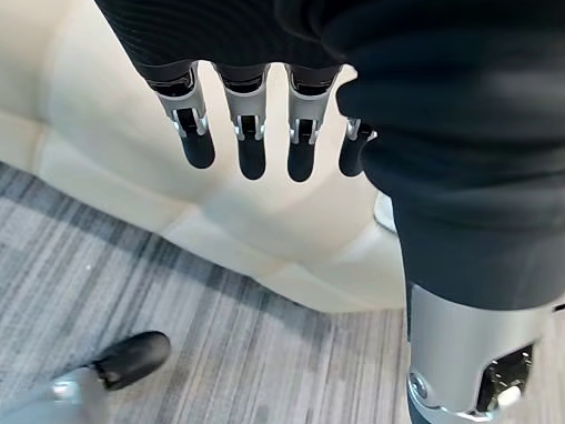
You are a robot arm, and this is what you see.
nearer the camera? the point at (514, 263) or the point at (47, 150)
point at (514, 263)
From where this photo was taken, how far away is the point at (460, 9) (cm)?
5.0
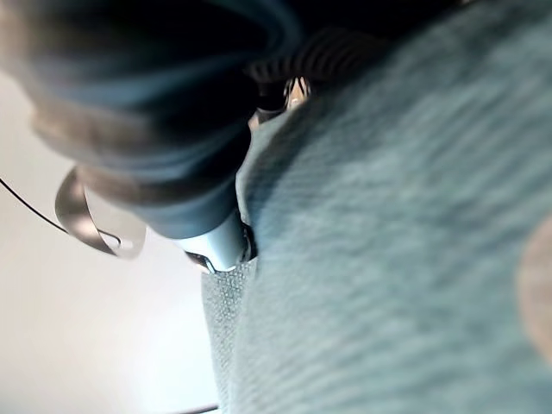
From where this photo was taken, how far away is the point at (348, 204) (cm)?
6.1
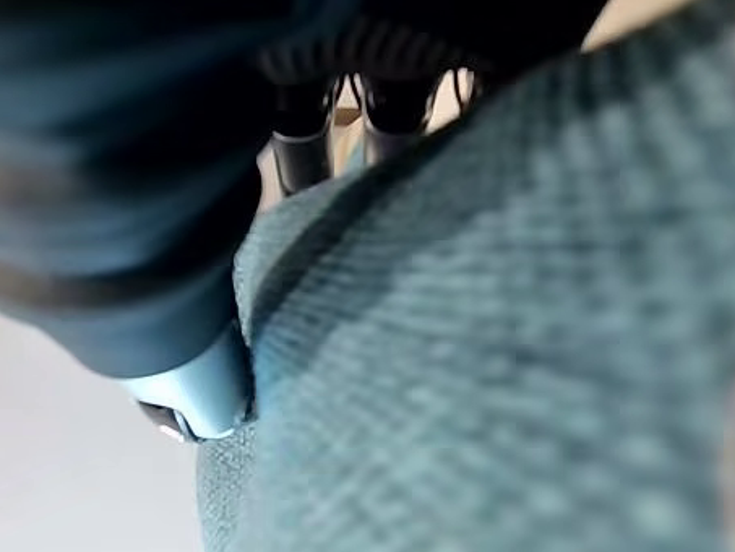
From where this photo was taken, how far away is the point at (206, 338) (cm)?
8.6
